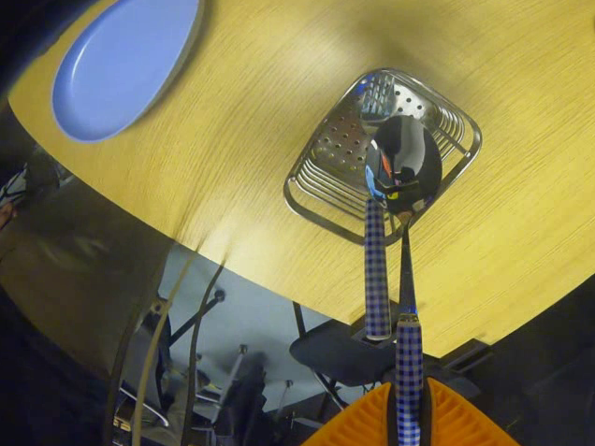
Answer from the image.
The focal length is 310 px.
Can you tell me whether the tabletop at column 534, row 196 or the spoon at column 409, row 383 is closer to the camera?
Pretty sure it's the spoon.
